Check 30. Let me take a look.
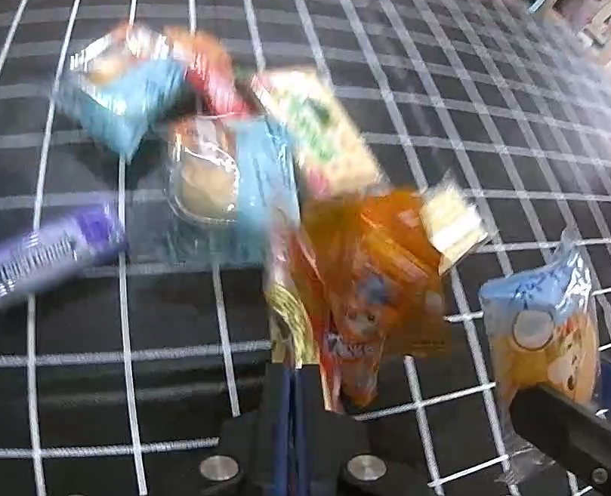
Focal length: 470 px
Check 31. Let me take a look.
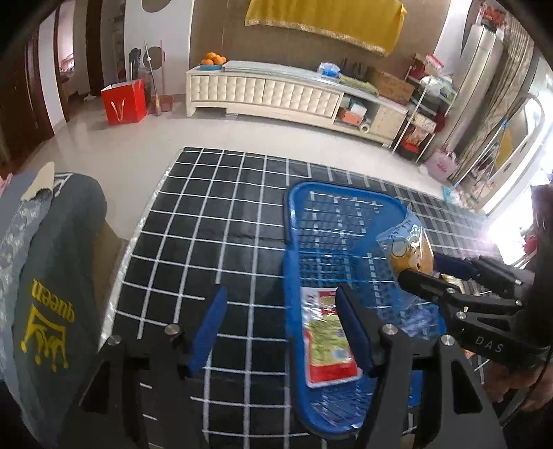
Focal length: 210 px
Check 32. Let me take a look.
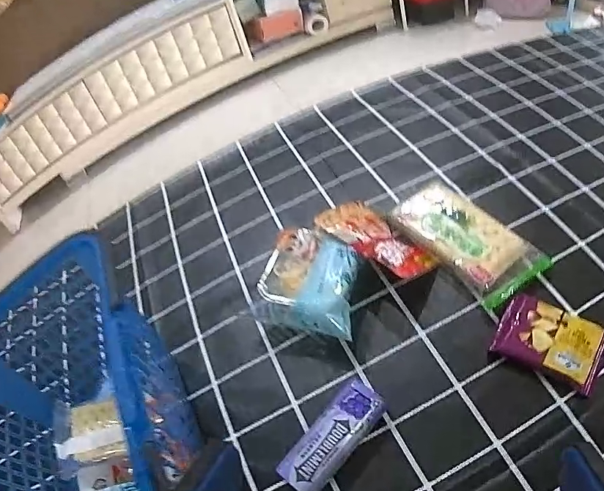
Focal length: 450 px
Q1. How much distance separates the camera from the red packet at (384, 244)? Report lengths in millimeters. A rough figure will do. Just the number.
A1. 309

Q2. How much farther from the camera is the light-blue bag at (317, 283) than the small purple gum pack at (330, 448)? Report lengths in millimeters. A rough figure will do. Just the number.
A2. 65

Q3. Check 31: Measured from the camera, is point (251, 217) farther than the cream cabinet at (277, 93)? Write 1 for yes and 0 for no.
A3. 0

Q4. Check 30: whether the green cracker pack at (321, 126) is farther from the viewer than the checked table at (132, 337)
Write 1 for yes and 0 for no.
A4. 1

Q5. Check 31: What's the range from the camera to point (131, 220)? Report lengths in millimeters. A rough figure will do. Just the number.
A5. 775

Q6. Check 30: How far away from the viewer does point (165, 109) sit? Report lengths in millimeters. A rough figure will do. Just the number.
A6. 254

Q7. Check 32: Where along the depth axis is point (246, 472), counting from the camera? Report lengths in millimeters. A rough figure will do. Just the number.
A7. 262

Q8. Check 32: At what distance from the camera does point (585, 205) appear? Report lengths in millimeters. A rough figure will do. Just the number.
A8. 319

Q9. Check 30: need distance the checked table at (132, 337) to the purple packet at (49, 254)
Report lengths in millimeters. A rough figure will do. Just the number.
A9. 57

